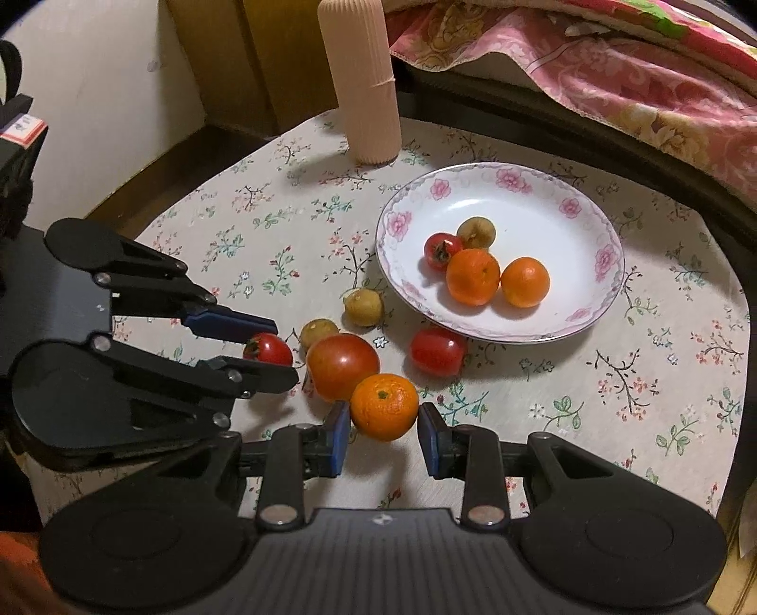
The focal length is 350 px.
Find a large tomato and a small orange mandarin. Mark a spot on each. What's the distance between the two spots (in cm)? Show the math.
Large tomato: at (343, 359), depth ≈ 18.9 cm
Small orange mandarin: at (384, 402), depth ≈ 14.0 cm
Gap in the image plane ≈ 2.6 cm
Depth gap = 18.9 − 14.0 = 4.9 cm
Straight-line distance = √(gap in the image plane² + depth gap²) = √(2.6² + 4.9²) = 5.5 cm
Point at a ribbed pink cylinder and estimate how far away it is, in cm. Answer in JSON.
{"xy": [353, 26], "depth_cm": 21.4}
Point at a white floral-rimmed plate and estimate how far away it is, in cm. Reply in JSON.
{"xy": [542, 218], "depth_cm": 26.2}
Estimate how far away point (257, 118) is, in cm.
69.5
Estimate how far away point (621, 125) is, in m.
0.194
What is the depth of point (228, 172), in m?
0.382
